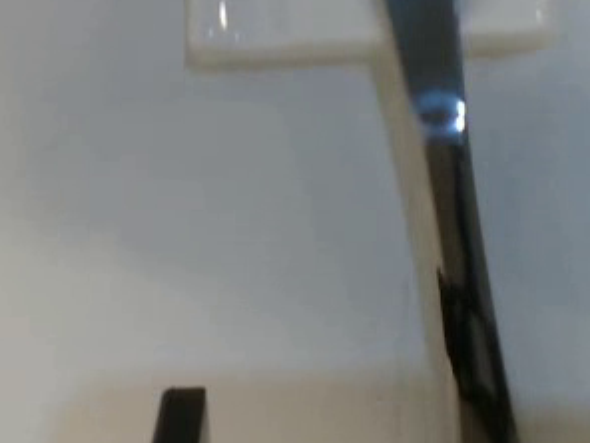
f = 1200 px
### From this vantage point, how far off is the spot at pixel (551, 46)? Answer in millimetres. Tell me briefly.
Seen from the camera, the spot at pixel (551, 46) lies at a depth of 250 millimetres.

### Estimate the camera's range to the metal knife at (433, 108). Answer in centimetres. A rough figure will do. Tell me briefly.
The camera sees the metal knife at (433, 108) at a depth of 25 centimetres.

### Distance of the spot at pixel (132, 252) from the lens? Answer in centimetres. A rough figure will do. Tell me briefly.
The range from the camera to the spot at pixel (132, 252) is 26 centimetres.

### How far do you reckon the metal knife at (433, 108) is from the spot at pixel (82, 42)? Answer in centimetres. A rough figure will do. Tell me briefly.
From the metal knife at (433, 108) to the spot at pixel (82, 42) it is 8 centimetres.

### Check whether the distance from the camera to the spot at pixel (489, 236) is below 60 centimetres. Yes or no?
Yes

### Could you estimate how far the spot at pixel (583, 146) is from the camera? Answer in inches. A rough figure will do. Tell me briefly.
Along the camera's viewing axis, the spot at pixel (583, 146) is 10 inches out.

